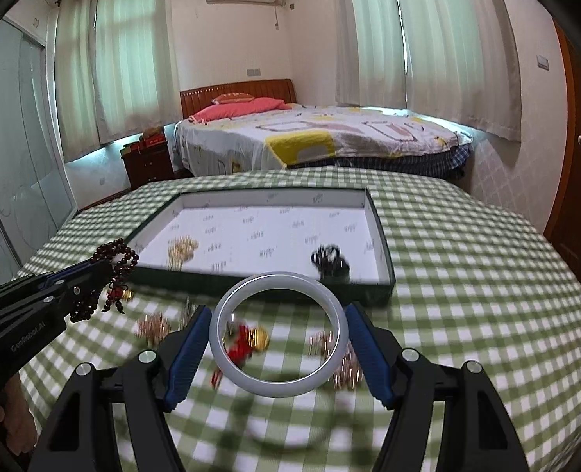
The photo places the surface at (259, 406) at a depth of 5 inches.
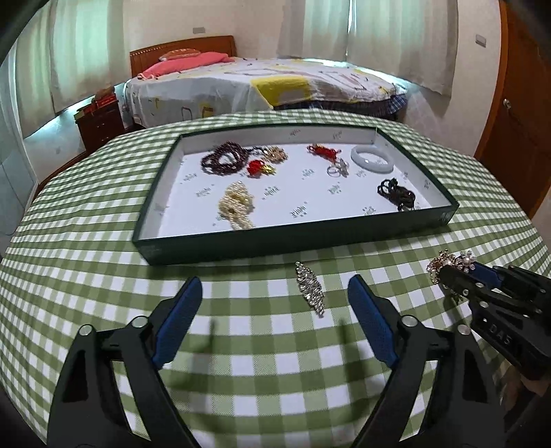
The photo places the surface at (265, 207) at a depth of 8 inches.
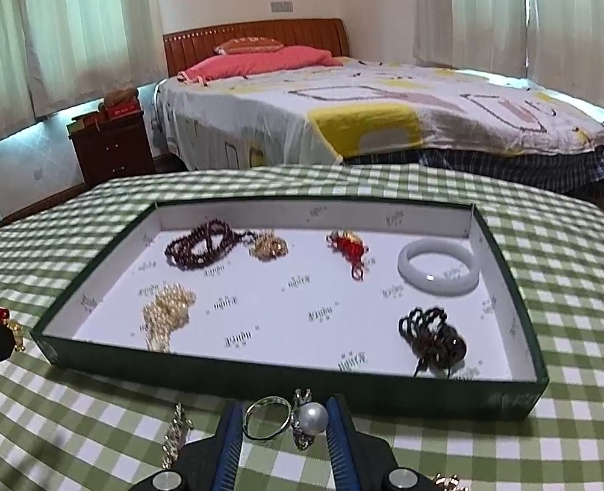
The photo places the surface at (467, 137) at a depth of 28 inches.
